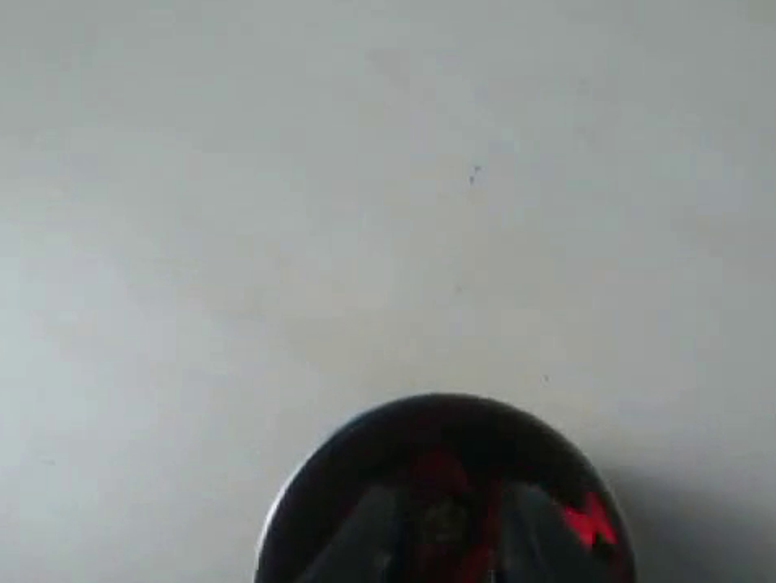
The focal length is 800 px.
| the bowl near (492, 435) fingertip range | 4 centimeters |
